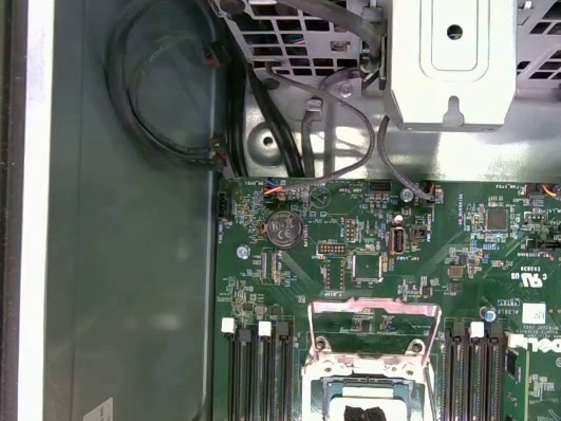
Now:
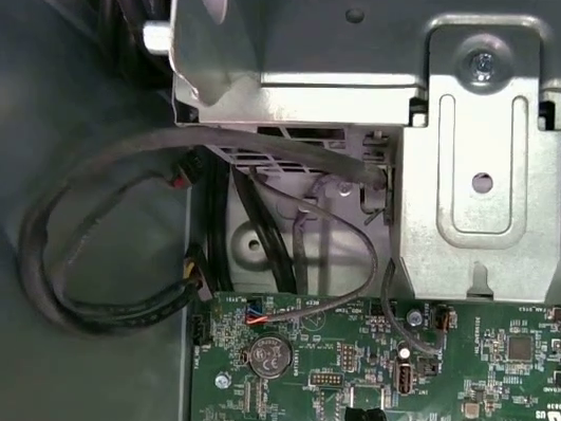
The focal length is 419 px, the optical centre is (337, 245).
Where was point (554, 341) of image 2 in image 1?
[526, 213]
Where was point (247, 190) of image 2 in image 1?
[261, 91]
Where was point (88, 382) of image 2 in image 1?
[145, 198]
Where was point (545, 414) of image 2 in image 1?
[519, 275]
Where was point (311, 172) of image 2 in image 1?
[317, 75]
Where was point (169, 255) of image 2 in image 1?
[199, 134]
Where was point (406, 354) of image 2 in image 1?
[399, 219]
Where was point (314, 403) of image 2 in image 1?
[321, 269]
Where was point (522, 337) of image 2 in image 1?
[499, 211]
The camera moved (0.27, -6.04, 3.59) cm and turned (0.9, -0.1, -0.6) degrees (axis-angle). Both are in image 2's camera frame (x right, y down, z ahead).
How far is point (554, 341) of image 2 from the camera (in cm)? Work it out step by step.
Same point in image 1: (526, 213)
Lens distortion: small
With the camera's turn undone = (526, 213) rotated by (-0.9, 0.1, 0.6) degrees = (527, 222)
Parallax in y = 222 − 341 = -119 px
Pixels from centre = 222 − 245 = -23 px
Depth = (focal length × move down − pixels from centre × move ahead) / parallax = (419 × (-6.04) − (-23) × 3.59) / (-119) = (-2530.76 − (-82.57)) / (-119) = -2448.19 / (-119) = 20.6 cm
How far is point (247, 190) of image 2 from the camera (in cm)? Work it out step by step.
Same point in image 1: (261, 91)
Lens distortion: small
With the camera's turn undone = (261, 91) rotated by (-0.9, 0.1, 0.6) degrees = (264, 98)
Parallax in y = 98 − 190 = -92 px
Pixels from centre = 98 − 245 = -147 px
Depth = (focal length × move down − pixels from centre × move ahead) / parallax = (419 × (-6.04) − (-147) × 3.59) / (-92) = (-2530.76 − (-527.73)) / (-92) = -2003.03 / (-92) = 21.8 cm
